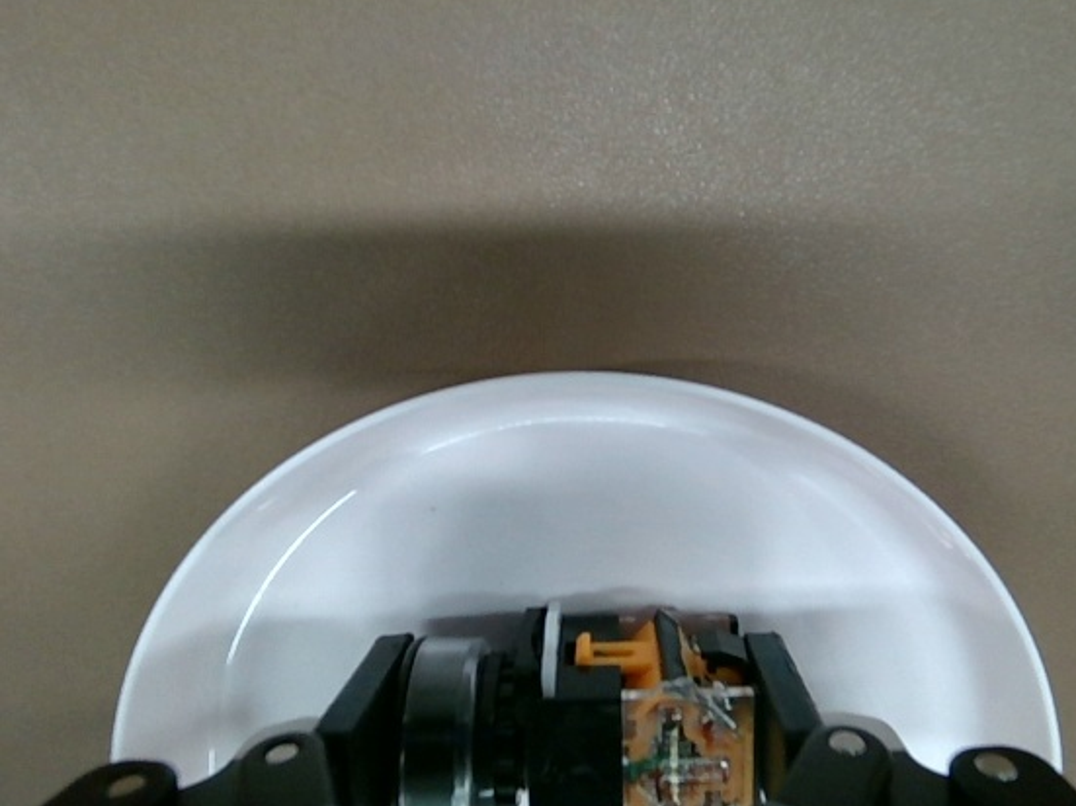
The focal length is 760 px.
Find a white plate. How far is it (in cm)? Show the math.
Position in the image: (582, 490)
Edges: (172, 580), (990, 568)
Size in the image = √((990 − 172)² + (580 − 568)²) = 818 px
Physical size ≈ 15.1 cm
Depth = focal length × physical size ÷ size in the image = 760 × 15.1 ÷ 818 = 14.0 cm
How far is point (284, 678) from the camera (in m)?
0.155
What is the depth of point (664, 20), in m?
0.134
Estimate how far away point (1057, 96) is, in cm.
13.7
